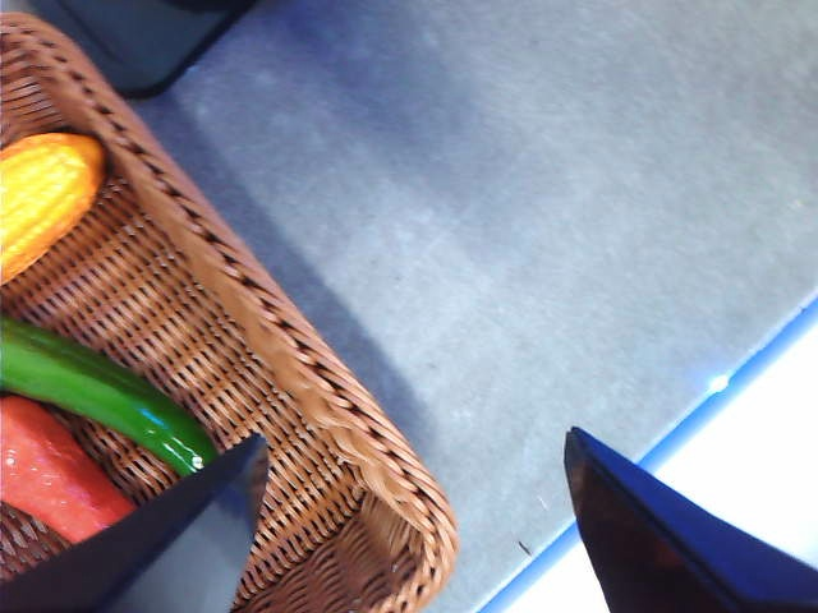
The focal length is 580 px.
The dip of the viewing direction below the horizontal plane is 84°.
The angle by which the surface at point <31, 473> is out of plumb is 67°.
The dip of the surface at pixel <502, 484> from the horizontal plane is 0°.
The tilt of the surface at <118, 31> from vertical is 88°.
